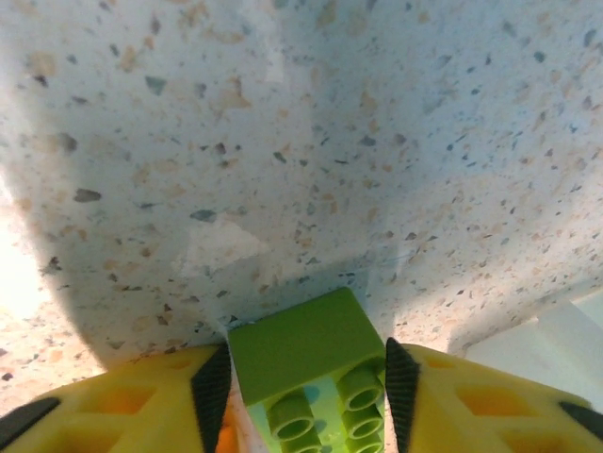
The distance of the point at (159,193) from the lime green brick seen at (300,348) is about 4 centimetres.
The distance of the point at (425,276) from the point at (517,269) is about 4 centimetres.
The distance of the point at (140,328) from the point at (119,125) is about 4 centimetres.
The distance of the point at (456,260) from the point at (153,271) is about 8 centimetres.
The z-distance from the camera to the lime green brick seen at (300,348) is 8 centimetres.
